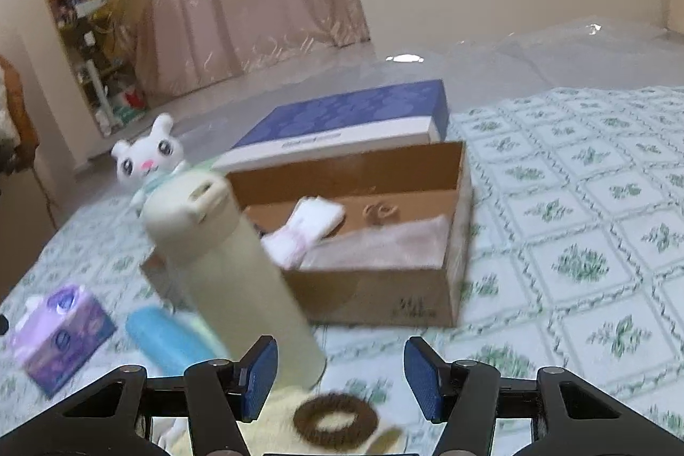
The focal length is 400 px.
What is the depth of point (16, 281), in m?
1.278
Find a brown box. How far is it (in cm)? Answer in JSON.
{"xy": [426, 180], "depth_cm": 47.1}
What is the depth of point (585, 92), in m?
0.608
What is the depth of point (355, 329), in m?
0.343
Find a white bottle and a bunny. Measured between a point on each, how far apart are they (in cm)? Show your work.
White bottle: pixel (215, 257), depth ≈ 23.7 cm
Bunny: pixel (147, 160), depth ≈ 60.0 cm
Gap across the image ≈ 28.8 cm
Depth gap = 60.0 - 23.7 = 36.3 cm
Straight-line distance = √(gap across the image² + depth gap²) = √(28.8² + 36.3²) = 46.3 cm
